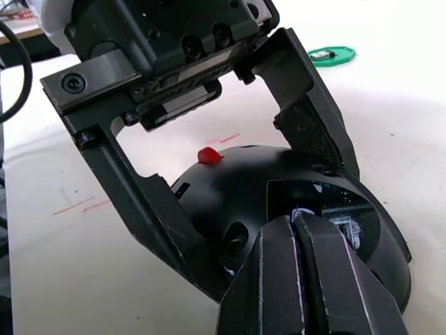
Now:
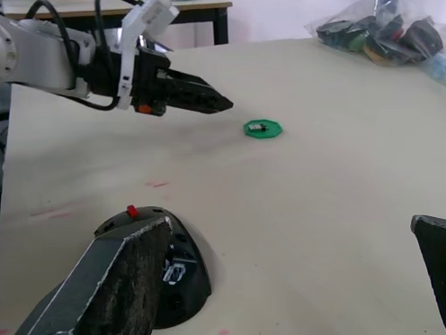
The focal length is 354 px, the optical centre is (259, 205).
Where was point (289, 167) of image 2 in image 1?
[396, 81]
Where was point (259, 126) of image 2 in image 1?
[325, 53]
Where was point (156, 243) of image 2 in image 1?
on the gripper
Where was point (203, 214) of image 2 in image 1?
hidden
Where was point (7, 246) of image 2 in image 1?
[16, 273]
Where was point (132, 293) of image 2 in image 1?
on the gripper
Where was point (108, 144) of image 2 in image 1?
hidden
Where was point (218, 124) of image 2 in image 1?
hidden
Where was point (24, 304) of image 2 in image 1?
out of view
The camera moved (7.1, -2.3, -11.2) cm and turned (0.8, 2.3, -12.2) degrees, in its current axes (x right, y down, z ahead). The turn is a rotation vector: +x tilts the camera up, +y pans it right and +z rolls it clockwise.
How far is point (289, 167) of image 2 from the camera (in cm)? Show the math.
Match in image 1: (396, 81)
Lens distortion: small
With the camera's turn undone = (396, 81) rotated by (-0.8, -2.3, 12.2) degrees = (401, 118)
Shift in x = 401 - 289 = 112 px
Pixels from centre = 401 - 259 = 142 px
Depth = (focal length * move right - pixels from centre * move ahead) / shift = (354 * 7.1 - 142 * (-11.2)) / 112 = (2513.4 - (-1590.4)) / 112 = 4103.8 / 112 = 36.6 cm
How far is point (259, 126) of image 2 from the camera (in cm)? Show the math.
Match in image 1: (325, 53)
Lens distortion: small
With the camera's turn undone = (325, 53) rotated by (-0.8, -2.3, 12.2) degrees = (340, 76)
Shift in x = 340 - 259 = 81 px
Pixels from centre = 340 - 259 = 81 px
Depth = (focal length * move right - pixels from centre * move ahead) / shift = (354 * 7.1 - 81 * (-11.2)) / 81 = (2513.4 - (-907.2)) / 81 = 3420.6 / 81 = 42.2 cm
